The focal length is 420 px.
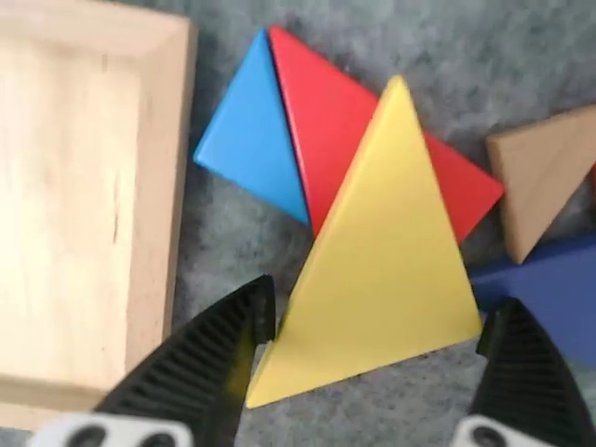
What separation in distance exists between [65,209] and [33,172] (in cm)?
1.2

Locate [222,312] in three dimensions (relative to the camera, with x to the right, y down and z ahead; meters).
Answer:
(-0.021, 0.022, 0.105)

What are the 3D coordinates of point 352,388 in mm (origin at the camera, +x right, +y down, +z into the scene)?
(15, 53, 135)

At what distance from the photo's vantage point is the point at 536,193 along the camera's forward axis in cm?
10.6

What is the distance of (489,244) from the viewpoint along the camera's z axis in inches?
4.67

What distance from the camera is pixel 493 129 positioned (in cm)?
10.7

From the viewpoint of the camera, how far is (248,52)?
0.09 metres

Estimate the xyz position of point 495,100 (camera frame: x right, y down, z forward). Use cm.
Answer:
(4.7, -3.1, 10.5)

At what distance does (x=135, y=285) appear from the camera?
0.11 metres

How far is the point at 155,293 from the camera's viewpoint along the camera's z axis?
111mm

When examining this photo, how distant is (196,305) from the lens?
12.3cm

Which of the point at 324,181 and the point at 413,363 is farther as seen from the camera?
the point at 413,363

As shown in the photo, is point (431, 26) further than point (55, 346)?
No

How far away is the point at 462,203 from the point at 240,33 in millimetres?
67

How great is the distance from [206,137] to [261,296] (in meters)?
0.04

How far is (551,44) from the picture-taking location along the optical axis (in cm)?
10.1

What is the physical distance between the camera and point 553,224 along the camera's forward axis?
11.7 centimetres

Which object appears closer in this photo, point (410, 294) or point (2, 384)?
point (410, 294)

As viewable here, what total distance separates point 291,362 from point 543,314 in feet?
0.23

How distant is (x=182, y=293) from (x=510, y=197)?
9.3 centimetres
